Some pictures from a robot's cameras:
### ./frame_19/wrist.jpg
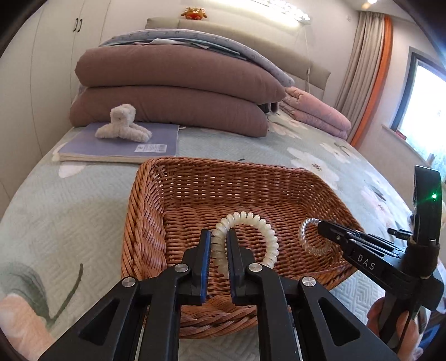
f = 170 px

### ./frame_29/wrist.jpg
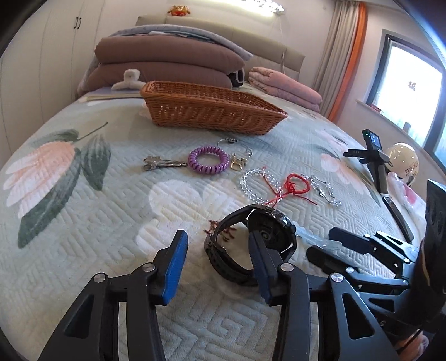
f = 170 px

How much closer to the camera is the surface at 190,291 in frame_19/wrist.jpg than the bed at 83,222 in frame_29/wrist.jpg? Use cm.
5.5

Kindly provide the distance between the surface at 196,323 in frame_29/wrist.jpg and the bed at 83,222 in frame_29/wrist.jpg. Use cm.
12.7

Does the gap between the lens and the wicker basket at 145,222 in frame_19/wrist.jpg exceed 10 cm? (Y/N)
Y

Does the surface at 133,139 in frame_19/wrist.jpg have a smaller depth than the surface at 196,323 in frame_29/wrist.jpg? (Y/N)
N

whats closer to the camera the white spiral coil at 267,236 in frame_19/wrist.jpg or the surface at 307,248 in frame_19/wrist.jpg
white spiral coil at 267,236 in frame_19/wrist.jpg

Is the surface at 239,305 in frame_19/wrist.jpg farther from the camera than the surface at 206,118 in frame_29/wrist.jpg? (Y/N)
N

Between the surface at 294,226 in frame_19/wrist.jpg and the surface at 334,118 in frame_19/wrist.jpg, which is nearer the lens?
surface at 294,226 in frame_19/wrist.jpg

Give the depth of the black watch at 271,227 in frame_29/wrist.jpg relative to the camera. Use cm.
13.2

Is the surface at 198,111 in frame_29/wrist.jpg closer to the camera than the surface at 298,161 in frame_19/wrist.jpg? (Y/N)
Y

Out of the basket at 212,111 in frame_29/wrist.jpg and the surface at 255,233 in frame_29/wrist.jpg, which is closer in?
surface at 255,233 in frame_29/wrist.jpg

